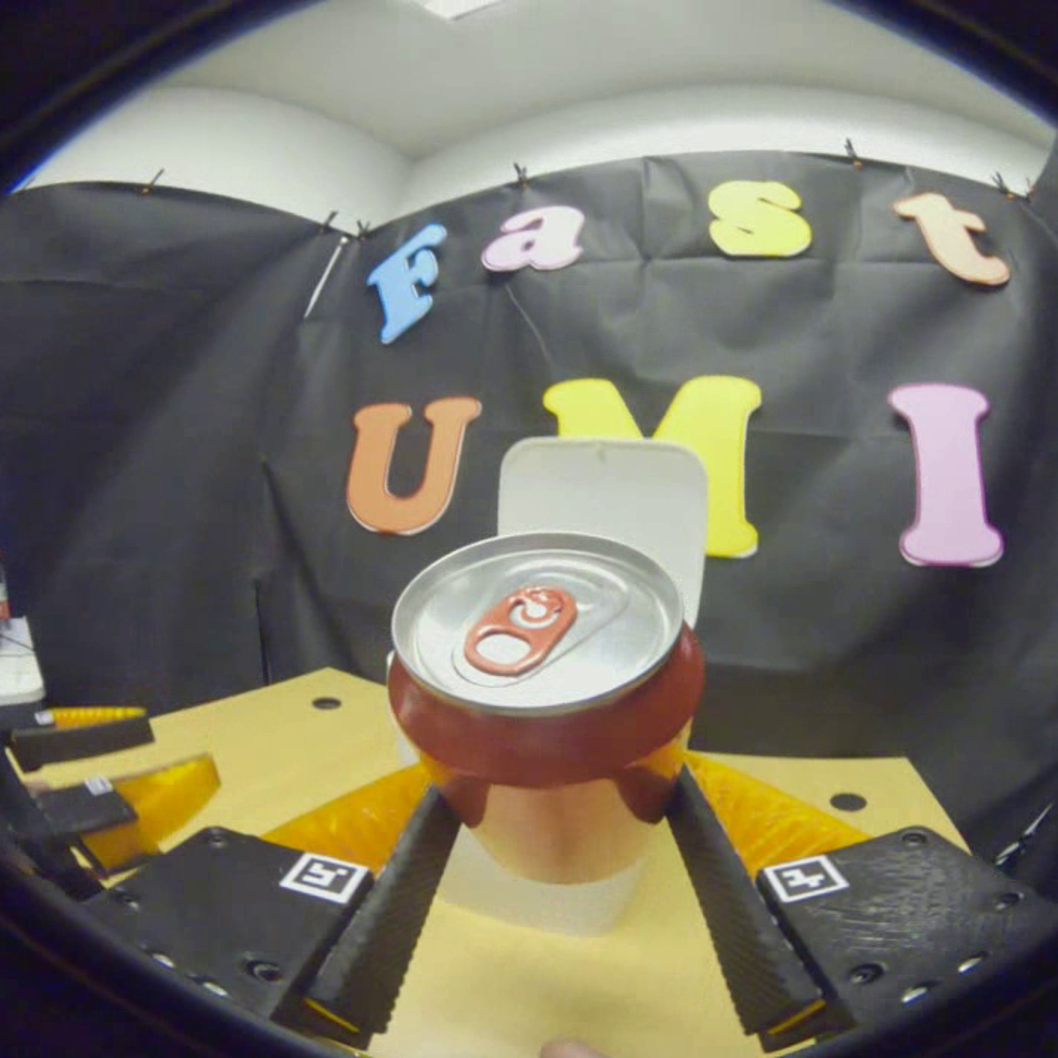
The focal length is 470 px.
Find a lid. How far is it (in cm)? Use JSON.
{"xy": [541, 614], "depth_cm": 8.8}
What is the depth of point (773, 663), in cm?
61.6
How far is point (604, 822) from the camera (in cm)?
9.1
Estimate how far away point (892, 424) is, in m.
0.548
